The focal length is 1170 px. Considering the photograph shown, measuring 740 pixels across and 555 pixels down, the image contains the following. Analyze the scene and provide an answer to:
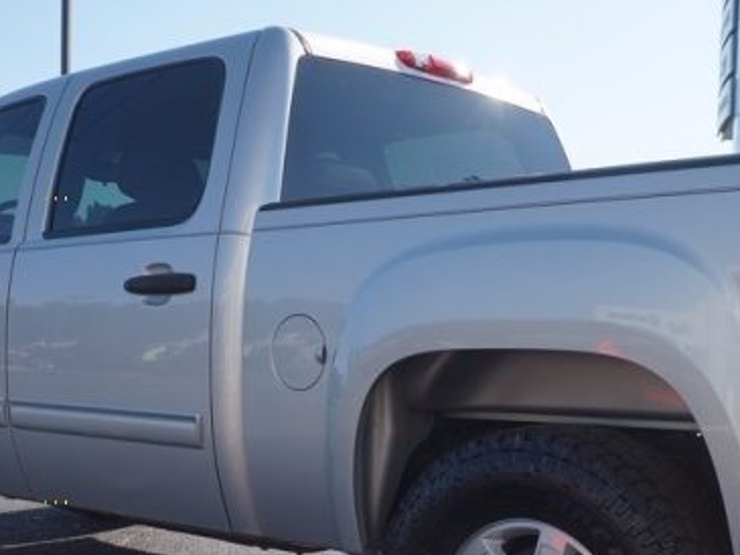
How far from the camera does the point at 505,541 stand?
9.12 ft

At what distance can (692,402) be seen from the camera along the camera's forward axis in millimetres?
2404

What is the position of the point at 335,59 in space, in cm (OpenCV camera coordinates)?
(-11, -69, 384)

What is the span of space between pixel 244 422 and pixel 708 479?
130 centimetres

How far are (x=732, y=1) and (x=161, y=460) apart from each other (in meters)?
3.33

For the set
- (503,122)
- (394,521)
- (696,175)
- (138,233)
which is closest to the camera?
(696,175)

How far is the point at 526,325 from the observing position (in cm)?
264

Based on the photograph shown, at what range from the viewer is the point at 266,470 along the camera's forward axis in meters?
3.24

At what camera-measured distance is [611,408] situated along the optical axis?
2.75 meters

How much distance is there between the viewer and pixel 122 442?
143 inches

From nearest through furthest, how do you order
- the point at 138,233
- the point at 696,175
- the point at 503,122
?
1. the point at 696,175
2. the point at 138,233
3. the point at 503,122

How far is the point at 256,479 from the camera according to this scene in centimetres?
327

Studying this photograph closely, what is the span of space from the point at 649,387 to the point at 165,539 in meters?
3.67

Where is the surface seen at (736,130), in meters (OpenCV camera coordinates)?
(1.62, -0.65, 5.14)

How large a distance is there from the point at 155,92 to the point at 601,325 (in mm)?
2039

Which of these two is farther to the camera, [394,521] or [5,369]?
[5,369]

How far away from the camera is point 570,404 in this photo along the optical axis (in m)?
2.82

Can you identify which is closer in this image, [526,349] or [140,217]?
[526,349]

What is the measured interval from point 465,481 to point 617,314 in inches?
21.9

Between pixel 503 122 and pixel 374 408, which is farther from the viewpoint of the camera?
pixel 503 122

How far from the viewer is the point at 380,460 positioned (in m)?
3.07

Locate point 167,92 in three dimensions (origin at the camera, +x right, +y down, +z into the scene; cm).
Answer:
(-66, -60, 395)

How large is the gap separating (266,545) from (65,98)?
1833mm
